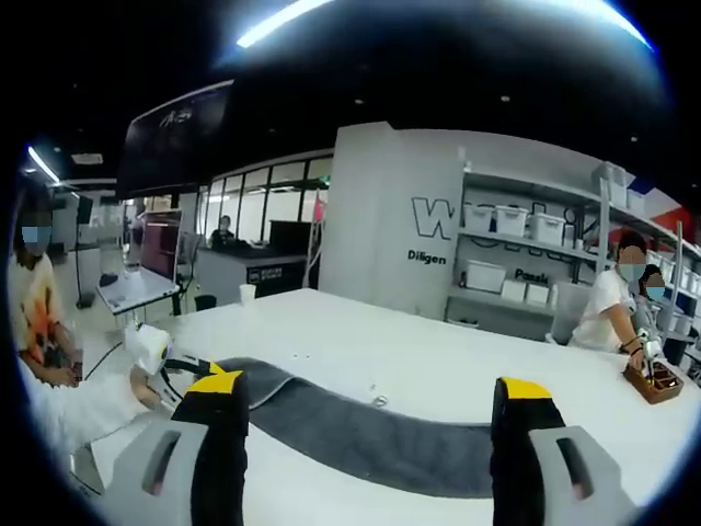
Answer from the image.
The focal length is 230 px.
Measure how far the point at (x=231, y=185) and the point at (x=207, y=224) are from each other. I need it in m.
Approx. 1.48m.

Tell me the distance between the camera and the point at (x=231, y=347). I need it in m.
Approx. 0.55m.

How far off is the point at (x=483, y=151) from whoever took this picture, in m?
Approx. 2.19m.

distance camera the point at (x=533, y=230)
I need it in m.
Approx. 1.64m.

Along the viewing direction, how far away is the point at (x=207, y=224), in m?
Approx. 5.36m.

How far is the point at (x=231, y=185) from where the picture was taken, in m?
Approx. 4.78m.

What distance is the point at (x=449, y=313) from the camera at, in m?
Approx. 2.49m.

